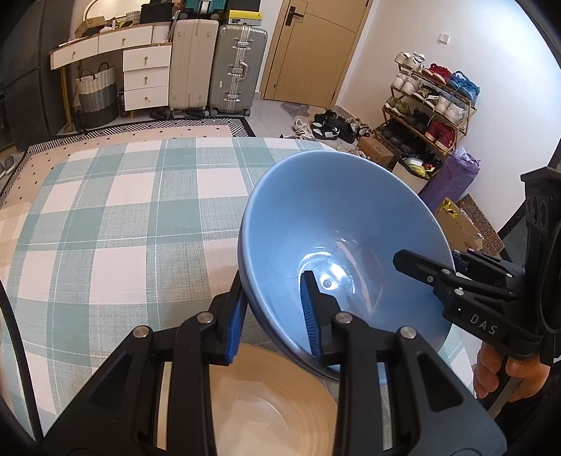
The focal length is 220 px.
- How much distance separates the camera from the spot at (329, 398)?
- ~17.3 centimeters
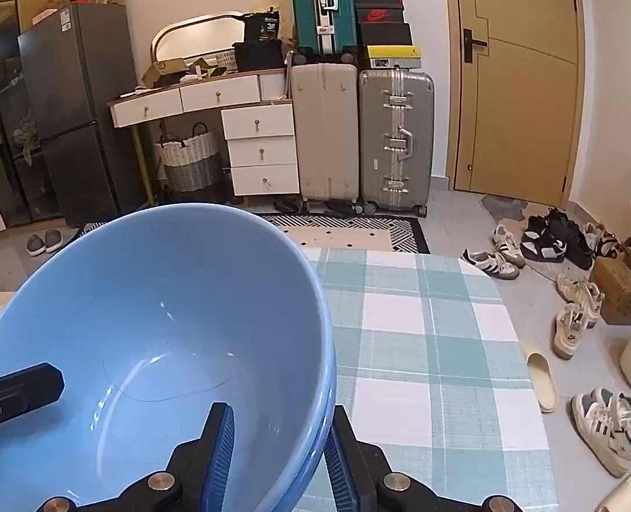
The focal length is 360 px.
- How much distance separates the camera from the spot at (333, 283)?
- ~53.8 centimeters
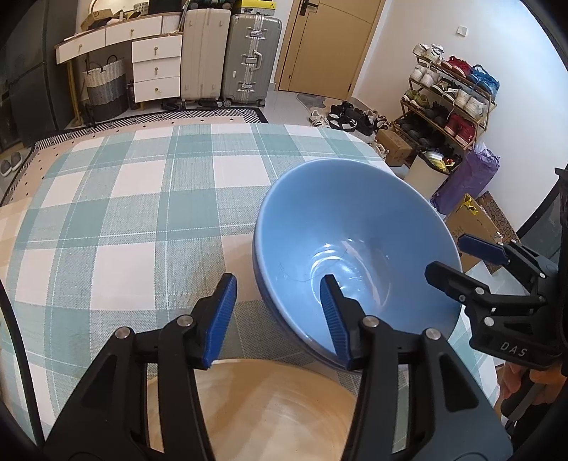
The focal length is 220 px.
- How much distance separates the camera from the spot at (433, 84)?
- ~122.9 centimeters
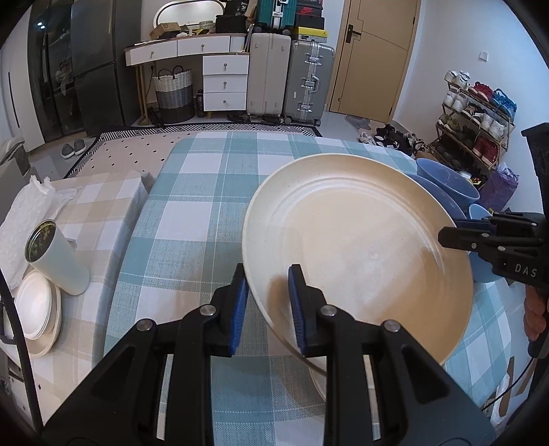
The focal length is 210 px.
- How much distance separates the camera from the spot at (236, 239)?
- ~34.0 centimeters
